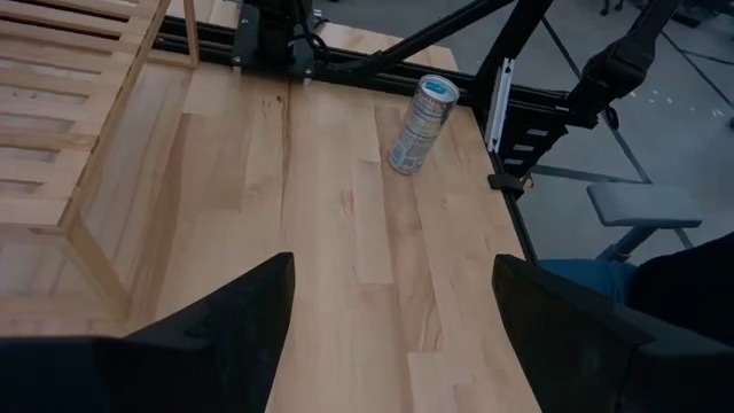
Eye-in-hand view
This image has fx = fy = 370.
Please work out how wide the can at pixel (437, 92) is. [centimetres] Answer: It measures about 4.9 centimetres.
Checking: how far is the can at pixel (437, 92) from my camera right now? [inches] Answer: 17.8 inches or so.
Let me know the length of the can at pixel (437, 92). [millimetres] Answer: Approximately 142 millimetres.
